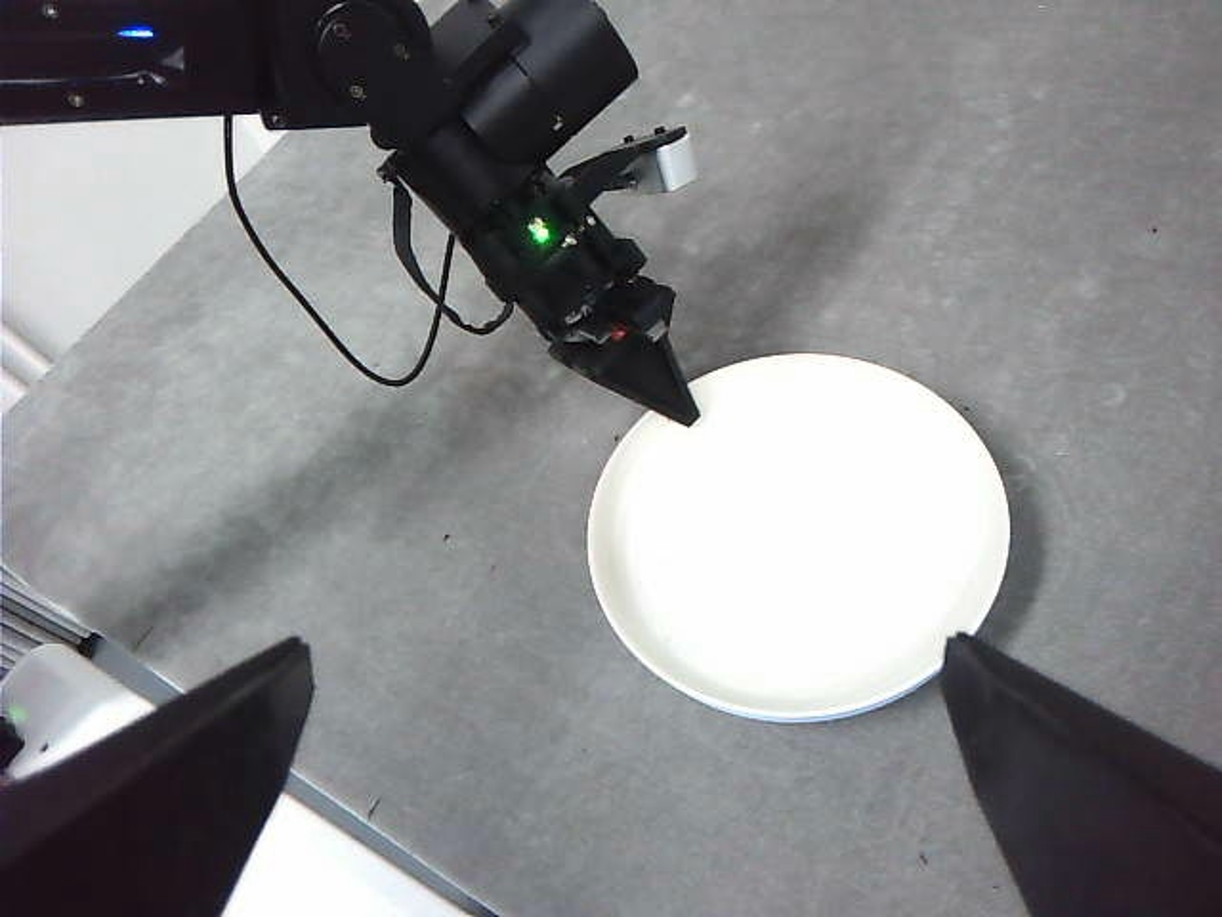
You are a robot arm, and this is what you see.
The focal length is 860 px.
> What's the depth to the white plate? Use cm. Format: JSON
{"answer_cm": 45.3}
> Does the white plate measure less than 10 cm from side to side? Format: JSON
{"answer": false}
